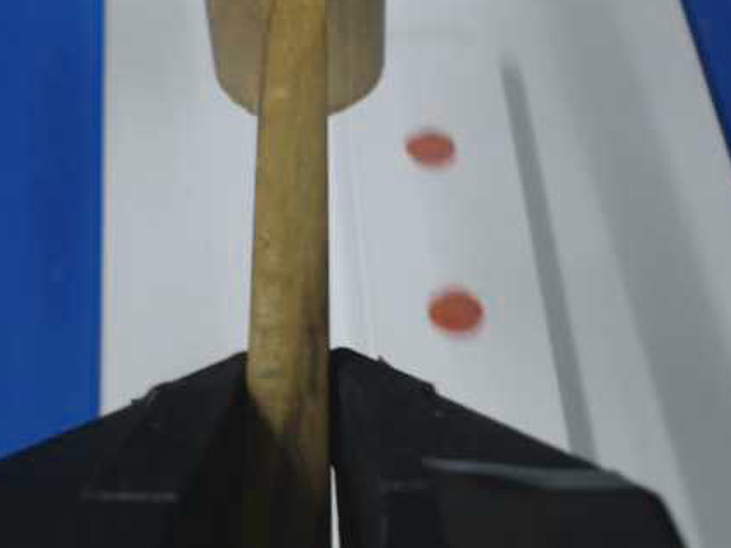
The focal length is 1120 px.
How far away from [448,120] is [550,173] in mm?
38

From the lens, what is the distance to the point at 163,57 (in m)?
0.396

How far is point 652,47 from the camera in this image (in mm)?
403

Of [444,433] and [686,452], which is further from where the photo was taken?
[686,452]

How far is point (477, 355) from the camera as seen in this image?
33.5 centimetres

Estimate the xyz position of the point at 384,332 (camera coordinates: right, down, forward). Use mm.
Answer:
(6, 18, 339)

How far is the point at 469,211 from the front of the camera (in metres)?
0.361

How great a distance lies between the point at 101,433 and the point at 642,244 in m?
0.288

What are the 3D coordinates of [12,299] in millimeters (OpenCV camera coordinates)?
(-110, 8, 344)

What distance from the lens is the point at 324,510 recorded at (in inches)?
4.93

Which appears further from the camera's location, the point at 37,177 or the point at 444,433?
the point at 37,177

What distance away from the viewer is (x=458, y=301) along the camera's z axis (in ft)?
1.129

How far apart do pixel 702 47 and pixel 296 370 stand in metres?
0.316

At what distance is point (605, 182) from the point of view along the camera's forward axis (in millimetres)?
373

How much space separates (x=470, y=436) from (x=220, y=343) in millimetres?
246

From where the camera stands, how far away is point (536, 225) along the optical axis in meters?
0.364

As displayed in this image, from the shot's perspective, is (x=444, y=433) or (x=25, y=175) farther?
(x=25, y=175)

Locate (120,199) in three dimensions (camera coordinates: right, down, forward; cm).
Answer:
(-8.0, -2.4, 36.5)

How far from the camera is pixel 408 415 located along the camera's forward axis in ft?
0.343

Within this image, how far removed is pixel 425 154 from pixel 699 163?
0.295 ft

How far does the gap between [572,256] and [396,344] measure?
6.5 cm
